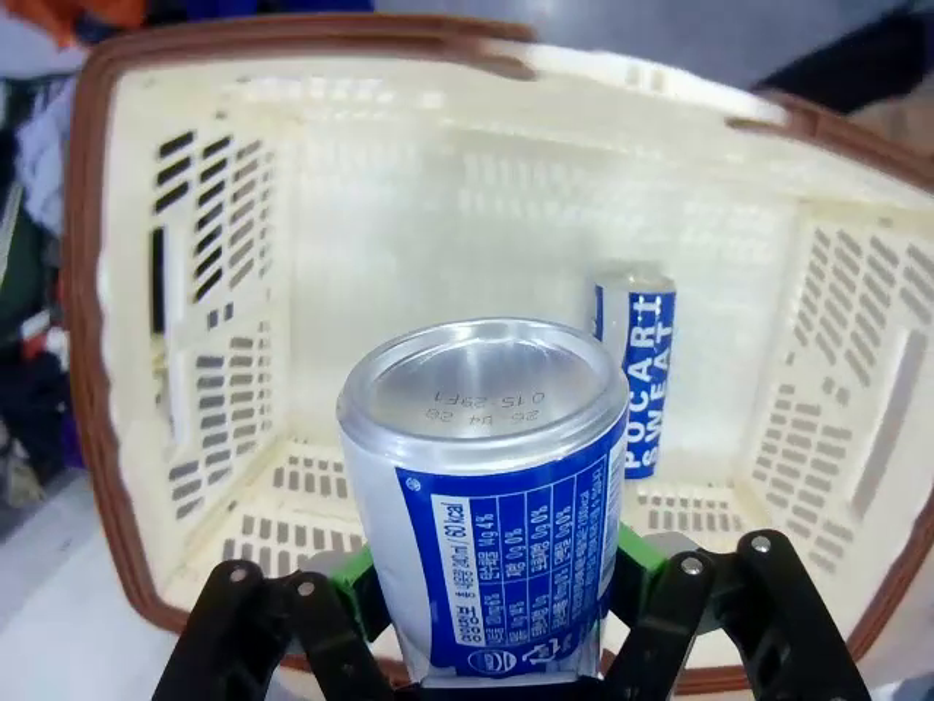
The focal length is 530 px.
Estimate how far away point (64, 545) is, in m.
1.159
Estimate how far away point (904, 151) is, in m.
0.134
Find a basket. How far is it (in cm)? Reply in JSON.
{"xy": [299, 190], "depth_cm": 33.6}
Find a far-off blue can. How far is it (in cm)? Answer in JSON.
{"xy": [634, 298], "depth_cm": 30.1}
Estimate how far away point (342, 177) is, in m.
0.333
